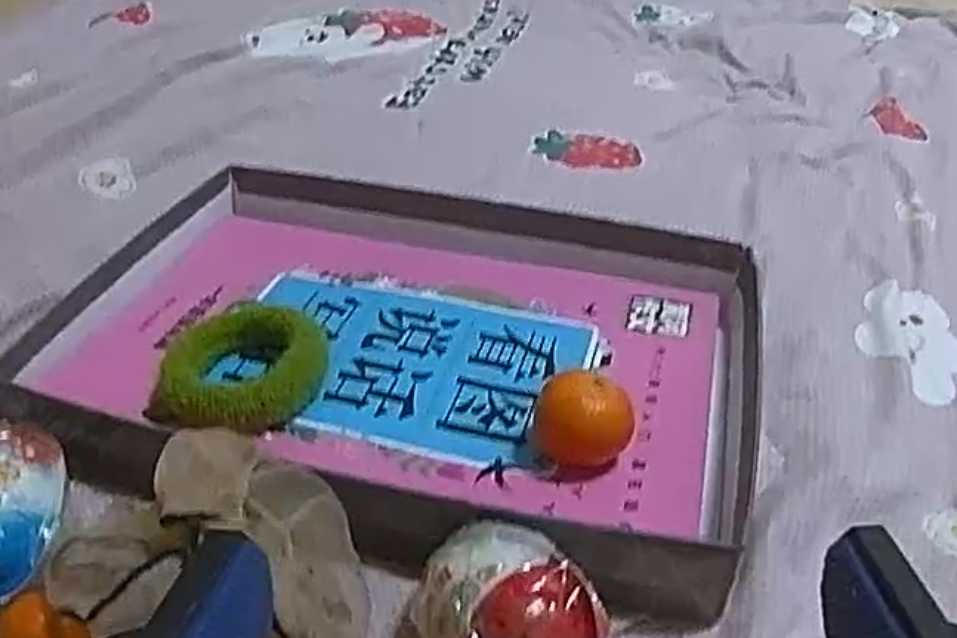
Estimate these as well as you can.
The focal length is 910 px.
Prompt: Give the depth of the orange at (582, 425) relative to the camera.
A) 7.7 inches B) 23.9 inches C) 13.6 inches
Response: C

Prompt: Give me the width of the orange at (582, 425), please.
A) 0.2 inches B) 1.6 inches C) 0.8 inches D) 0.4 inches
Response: B

